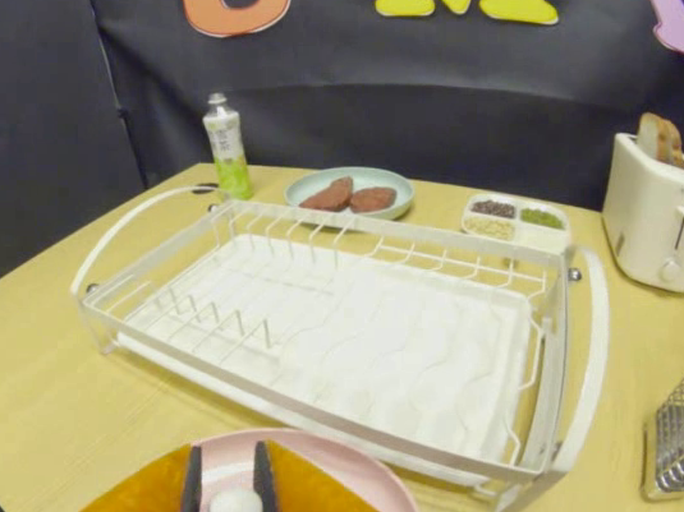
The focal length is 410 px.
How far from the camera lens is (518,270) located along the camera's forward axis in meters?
0.492

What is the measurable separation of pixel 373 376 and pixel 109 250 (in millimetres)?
488

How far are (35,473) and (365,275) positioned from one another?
40.7cm

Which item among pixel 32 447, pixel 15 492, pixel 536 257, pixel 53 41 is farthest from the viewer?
pixel 53 41

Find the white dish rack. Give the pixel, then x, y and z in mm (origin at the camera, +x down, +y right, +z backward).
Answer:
(349, 333), at (83, 9, -383)

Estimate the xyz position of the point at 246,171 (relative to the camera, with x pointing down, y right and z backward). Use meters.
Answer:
(-0.160, -0.151, -0.651)

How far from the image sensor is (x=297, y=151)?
2.785 feet

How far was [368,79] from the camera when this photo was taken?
2.348 ft

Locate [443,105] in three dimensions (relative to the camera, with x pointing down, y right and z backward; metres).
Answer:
(-0.314, 0.201, -0.696)

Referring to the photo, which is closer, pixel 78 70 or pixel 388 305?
pixel 388 305

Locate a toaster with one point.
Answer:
(661, 211)

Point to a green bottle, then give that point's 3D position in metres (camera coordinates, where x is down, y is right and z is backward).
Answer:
(226, 146), at (-0.199, -0.170, -0.604)

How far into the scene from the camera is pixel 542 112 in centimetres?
63.0

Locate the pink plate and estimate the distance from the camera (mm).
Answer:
(358, 480), 225 mm

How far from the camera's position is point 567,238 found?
0.561 metres

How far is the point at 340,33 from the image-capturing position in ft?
2.231

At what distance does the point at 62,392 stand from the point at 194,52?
0.834 metres

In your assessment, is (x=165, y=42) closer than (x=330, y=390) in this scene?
No

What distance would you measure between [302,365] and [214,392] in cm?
8.1

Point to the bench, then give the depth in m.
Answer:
(18, 391), 0.300 m

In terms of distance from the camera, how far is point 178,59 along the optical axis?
797 millimetres

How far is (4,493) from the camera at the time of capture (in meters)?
0.189
